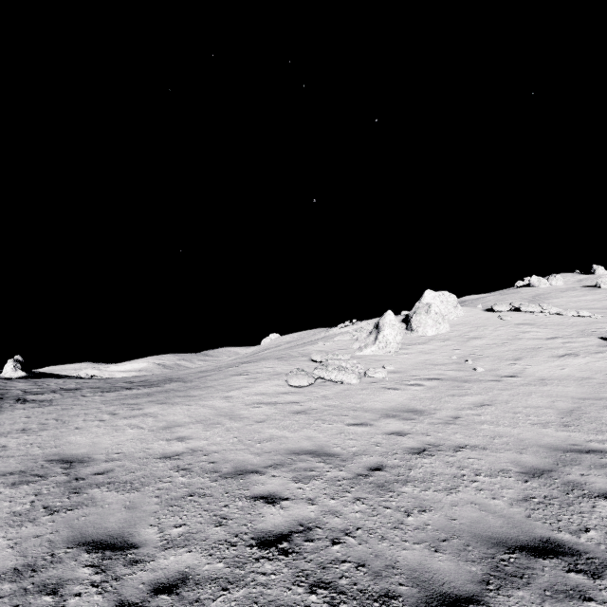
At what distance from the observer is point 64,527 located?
469 centimetres

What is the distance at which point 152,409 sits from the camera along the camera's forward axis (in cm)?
1127

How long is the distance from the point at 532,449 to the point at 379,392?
5.29 metres

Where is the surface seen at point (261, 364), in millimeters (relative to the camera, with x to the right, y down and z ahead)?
(-2486, 3603, 17875)

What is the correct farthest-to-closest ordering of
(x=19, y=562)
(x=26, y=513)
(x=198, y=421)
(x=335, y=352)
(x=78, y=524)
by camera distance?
(x=335, y=352) → (x=198, y=421) → (x=26, y=513) → (x=78, y=524) → (x=19, y=562)

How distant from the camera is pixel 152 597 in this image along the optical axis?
133 inches

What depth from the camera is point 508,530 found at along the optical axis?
14.2ft

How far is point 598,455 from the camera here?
643 cm

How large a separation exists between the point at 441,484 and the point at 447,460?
40.9 inches

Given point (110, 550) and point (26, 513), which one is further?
point (26, 513)

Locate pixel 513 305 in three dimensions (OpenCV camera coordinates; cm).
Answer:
(1575, 18, 2275)

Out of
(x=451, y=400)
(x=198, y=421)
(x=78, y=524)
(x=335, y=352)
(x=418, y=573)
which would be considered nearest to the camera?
(x=418, y=573)

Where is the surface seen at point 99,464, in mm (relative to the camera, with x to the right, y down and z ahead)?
(-4756, 3741, 7062)

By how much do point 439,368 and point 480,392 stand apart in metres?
3.55

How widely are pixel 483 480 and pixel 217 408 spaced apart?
8.29m

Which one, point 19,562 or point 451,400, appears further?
point 451,400

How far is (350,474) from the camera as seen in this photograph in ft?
19.9

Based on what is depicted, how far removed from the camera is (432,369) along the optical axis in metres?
14.4

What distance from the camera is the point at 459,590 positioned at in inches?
132

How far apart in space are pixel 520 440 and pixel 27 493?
10.7 meters

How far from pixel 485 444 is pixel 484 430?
0.95 meters

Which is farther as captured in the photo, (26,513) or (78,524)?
(26,513)

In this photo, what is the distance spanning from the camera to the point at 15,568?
3.88m
